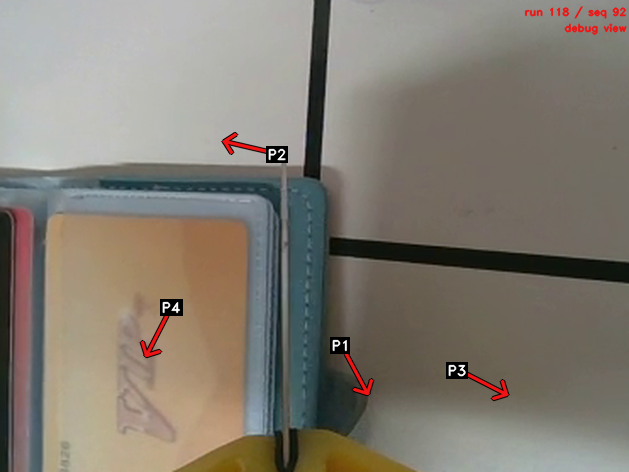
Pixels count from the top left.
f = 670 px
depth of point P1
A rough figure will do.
~6 inches
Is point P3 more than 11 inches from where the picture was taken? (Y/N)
N
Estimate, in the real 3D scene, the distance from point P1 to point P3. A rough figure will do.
~1 inch
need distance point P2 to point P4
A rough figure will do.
~2 inches
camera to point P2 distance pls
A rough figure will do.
~6 inches
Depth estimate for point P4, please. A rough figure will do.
~6 inches
